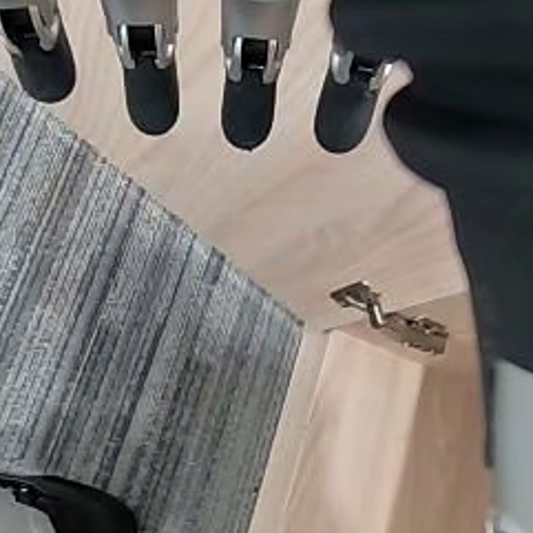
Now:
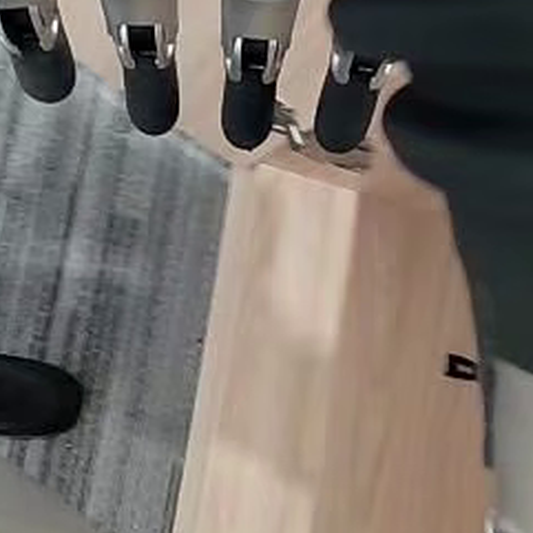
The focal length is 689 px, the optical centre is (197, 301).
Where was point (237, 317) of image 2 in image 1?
[298, 476]
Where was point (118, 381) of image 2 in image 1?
[172, 520]
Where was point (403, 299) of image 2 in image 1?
[459, 479]
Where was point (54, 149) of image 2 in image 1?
[145, 292]
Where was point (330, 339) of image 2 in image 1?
[384, 518]
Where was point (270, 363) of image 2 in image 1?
[325, 526]
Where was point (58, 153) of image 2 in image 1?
[149, 296]
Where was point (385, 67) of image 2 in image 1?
on the gripper
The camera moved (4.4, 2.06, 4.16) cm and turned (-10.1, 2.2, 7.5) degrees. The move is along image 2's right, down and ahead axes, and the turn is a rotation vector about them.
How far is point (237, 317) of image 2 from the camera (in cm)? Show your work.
In image 1: (298, 476)
Lens distortion: small
Without the rotation = (298, 476) rotated by (10.1, -2.2, -7.5) degrees = (282, 338)
Shift in x = 282 - 237 = 45 px
Pixels from centre = 282 - 197 = 85 px
Depth = (focal length * move right - pixels from centre * move ahead) / shift = (689 * 4.4 - 85 * 4.16) / 45 = (3031.6 - 353.6) / 45 = 2678 / 45 = 59.5 cm
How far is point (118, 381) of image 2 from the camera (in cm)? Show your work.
In image 1: (172, 520)
Lens distortion: small
Without the rotation = (172, 520) rotated by (10.1, -2.2, -7.5) degrees = (167, 396)
Shift in x = 167 - 118 = 49 px
Pixels from centre = 167 - 197 = -30 px
Depth = (focal length * move right - pixels from centre * move ahead) / shift = (689 * 4.4 - (-30) * 4.16) / 49 = (3031.6 - (-124.8)) / 49 = 3156.4 / 49 = 64.4 cm
